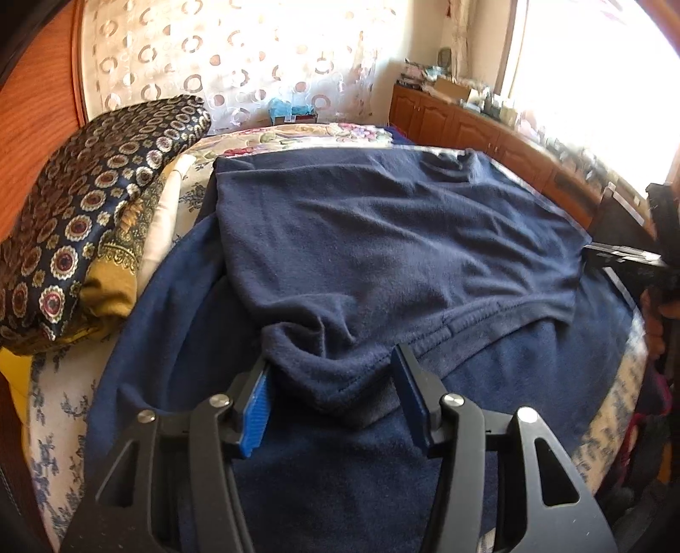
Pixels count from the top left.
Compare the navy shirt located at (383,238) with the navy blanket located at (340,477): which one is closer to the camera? navy blanket
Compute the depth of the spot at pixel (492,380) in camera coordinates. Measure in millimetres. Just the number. 125
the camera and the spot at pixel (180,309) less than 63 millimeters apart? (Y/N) N
